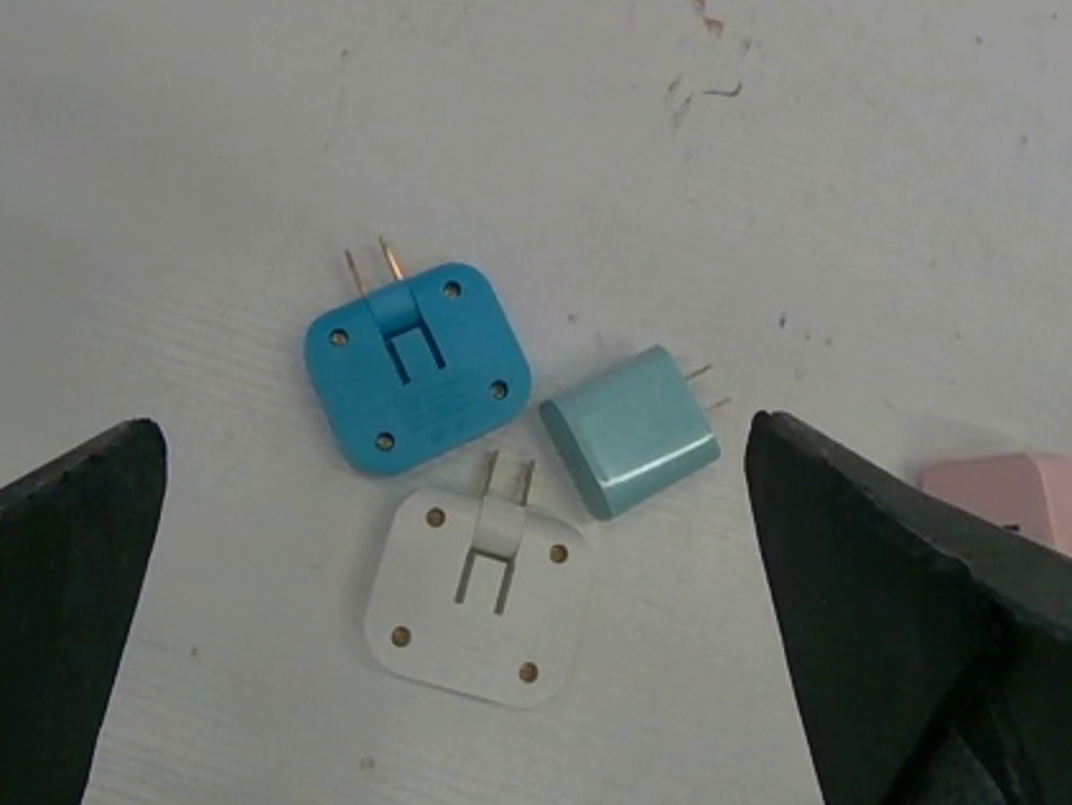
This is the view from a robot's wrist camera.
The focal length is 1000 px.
Which way along the image's horizontal axis does the teal plug seen at x=630, y=434 need to go to meet the blue plug seen at x=421, y=370? Reply with left or right. Left.
The gripper's maximum opening is 6.8 cm. Is the teal plug seen at x=630, y=434 narrow enough to go between the fingers? (yes/no) Yes.
